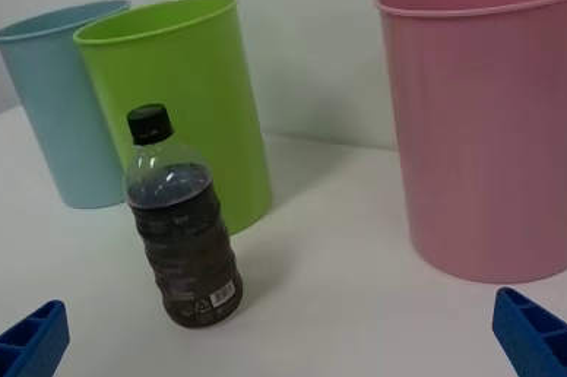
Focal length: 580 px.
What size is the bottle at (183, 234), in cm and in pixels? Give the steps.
Real span ≈ 18.7 cm
Edges: (141, 106), (214, 324)
Apparent span = sqrt((214 - 141)^2 + (324 - 106)^2) = 230 px
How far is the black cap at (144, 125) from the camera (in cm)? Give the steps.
Real span ≈ 2.9 cm
Edges: (130, 130), (169, 117)
Apparent span = sqrt((169 - 130)^2 + (130 - 117)^2) = 41 px
Distance = focal length * real span / apparent span = 580 * 2.9 / 41 = 41.0 cm
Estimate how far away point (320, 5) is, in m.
0.67
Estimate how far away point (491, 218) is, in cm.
42.6
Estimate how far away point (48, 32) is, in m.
0.60
